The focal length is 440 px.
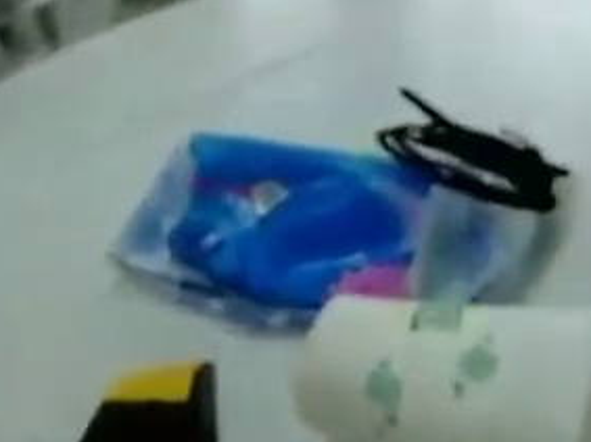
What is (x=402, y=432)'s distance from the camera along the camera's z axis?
4.34 inches

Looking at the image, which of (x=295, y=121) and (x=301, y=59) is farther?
(x=301, y=59)

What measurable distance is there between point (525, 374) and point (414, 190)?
4.38 inches

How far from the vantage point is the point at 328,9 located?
0.667m

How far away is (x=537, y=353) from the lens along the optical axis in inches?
3.97

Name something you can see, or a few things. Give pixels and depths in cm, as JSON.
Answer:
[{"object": "blue plastic packet", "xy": [287, 226], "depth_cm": 21.6}, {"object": "white paper cup", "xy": [454, 386], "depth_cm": 10.6}]

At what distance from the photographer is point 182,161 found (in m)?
0.238

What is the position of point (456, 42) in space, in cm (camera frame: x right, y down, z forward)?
(18.3, -21.4, 47.2)

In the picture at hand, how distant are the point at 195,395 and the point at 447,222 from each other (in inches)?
5.44

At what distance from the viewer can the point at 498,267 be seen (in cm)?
17.8

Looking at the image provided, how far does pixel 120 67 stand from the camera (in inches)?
22.77

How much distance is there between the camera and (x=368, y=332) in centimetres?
12.8

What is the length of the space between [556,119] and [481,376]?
0.288m

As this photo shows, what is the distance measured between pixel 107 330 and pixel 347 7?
2.041 feet

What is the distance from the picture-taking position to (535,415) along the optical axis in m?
0.091

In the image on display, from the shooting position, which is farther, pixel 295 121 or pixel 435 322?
pixel 295 121

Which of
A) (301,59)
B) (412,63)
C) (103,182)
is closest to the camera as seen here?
(103,182)

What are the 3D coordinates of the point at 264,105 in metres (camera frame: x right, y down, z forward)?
(-0.031, -0.103, 0.395)
